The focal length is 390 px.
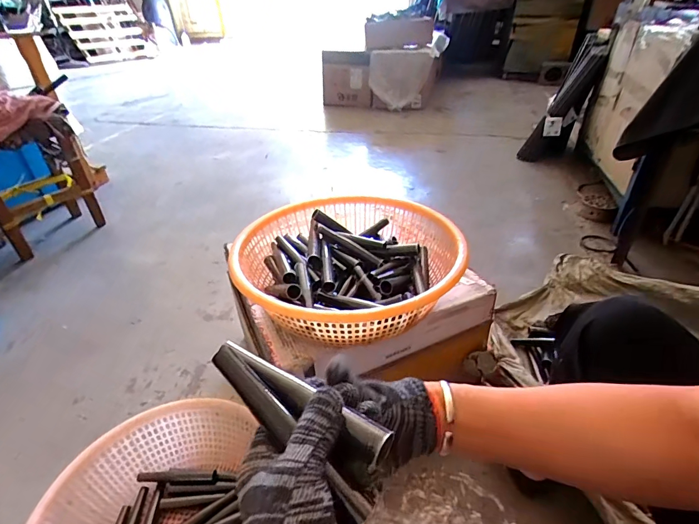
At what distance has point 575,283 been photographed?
1141mm

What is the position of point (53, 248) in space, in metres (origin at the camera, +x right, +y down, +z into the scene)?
(-1.131, -0.050, 1.503)

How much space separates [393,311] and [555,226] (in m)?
1.25

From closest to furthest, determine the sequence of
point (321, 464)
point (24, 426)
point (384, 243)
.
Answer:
point (321, 464), point (384, 243), point (24, 426)

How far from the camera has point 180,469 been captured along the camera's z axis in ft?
2.58

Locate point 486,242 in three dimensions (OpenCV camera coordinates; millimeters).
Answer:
(491, -69, 1406)

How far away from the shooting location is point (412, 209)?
82.9 centimetres

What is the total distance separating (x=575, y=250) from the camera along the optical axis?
1417mm

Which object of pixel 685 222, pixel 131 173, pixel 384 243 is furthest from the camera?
pixel 131 173

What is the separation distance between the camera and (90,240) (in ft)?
5.21

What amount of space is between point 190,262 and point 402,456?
4.088 feet

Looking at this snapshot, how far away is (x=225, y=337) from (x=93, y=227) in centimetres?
96.0

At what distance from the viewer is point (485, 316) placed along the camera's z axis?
0.79 meters

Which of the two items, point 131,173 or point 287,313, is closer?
point 287,313

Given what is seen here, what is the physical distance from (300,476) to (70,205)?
1.87 m

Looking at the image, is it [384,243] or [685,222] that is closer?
[384,243]

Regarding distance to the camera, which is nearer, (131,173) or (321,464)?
(321,464)

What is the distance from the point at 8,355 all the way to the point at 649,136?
5.973 ft

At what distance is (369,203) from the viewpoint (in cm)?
86.1

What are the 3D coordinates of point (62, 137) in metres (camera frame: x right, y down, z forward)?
(-1.000, -0.434, 1.371)

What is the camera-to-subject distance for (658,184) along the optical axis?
4.122 ft

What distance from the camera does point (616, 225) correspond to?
4.678 ft

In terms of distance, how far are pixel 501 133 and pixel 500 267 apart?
1611mm
